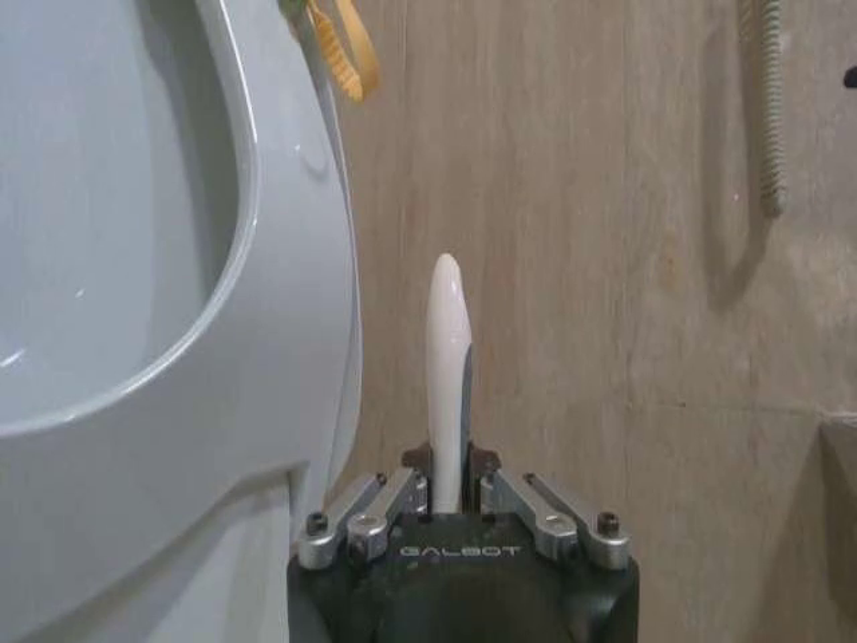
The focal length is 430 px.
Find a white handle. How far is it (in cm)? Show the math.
Location: (449, 382)
Endpoints: (426, 383), (470, 383)
Size in the image = 470 - 426 = 44 px
Real size ≈ 2.0 cm
Depth = focal length · real size / size in the image = 430 · 2.0 / 44 = 19.5 cm
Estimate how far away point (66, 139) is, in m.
0.22
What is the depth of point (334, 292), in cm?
28.5
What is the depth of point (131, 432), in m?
0.17
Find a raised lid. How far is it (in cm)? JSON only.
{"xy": [161, 268], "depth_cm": 24.9}
